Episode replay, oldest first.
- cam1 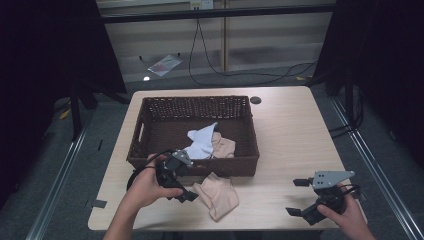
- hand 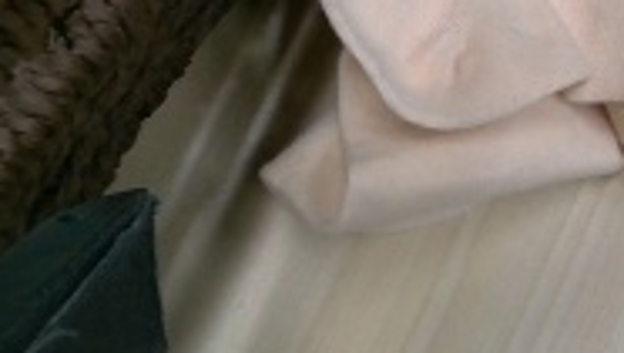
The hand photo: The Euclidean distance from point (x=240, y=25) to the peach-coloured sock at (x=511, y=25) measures 67 millimeters.
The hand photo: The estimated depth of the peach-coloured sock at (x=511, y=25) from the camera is 157 millimeters.
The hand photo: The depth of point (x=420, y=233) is 177 millimeters.
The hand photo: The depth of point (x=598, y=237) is 178 millimeters.
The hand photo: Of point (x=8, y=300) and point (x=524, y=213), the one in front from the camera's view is point (x=8, y=300).
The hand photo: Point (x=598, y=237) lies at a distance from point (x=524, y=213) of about 20 millimeters.
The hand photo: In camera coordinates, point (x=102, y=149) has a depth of 157 millimeters.
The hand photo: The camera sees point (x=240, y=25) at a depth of 183 millimeters.
